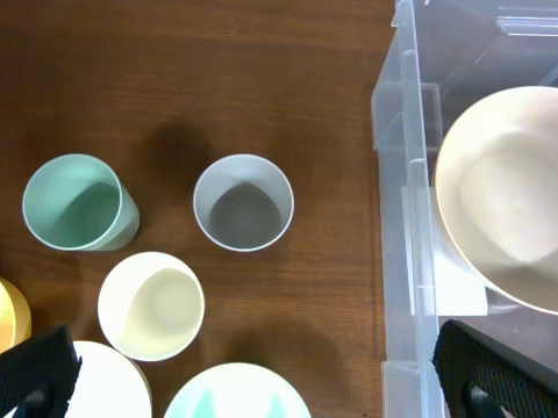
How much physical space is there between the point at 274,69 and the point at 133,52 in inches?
6.27

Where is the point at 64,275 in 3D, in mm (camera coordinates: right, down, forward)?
(-206, 64, 350)

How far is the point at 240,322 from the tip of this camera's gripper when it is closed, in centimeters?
26.6

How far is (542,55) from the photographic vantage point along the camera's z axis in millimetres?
351

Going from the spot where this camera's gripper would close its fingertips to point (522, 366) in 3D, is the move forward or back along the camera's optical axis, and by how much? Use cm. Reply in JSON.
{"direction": "back", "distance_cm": 2.4}

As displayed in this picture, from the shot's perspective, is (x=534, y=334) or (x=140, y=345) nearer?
(x=140, y=345)

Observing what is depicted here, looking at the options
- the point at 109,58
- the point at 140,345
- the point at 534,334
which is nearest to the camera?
the point at 140,345

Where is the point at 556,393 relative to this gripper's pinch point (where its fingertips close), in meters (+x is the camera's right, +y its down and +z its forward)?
(0.050, -0.004, -0.033)

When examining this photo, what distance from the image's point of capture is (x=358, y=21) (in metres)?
0.435

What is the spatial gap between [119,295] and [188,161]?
0.497ft

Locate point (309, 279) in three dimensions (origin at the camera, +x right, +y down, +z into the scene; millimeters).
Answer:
(29, 67, 363)

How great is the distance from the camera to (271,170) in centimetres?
30.5

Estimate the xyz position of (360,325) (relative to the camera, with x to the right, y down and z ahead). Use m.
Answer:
(0.076, 0.109, 0.355)

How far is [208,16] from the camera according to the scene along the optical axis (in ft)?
1.402

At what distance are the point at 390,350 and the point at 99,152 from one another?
34.3cm

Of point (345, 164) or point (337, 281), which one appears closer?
point (337, 281)

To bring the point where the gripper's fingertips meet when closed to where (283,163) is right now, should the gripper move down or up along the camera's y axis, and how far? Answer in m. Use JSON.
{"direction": "up", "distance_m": 0.081}

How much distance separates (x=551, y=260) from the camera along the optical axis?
1.155 feet

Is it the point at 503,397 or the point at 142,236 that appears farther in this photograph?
the point at 142,236

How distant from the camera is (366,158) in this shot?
1.296ft

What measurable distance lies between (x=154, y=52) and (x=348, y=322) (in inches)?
13.81

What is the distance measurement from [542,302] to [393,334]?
11.7cm

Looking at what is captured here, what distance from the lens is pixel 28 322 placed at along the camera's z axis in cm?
32.6

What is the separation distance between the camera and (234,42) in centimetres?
42.0

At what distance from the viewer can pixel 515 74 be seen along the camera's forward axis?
1.248 feet

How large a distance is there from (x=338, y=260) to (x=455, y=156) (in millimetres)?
143

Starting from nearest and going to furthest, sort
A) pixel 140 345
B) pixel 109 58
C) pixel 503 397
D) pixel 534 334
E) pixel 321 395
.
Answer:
pixel 503 397
pixel 140 345
pixel 321 395
pixel 534 334
pixel 109 58
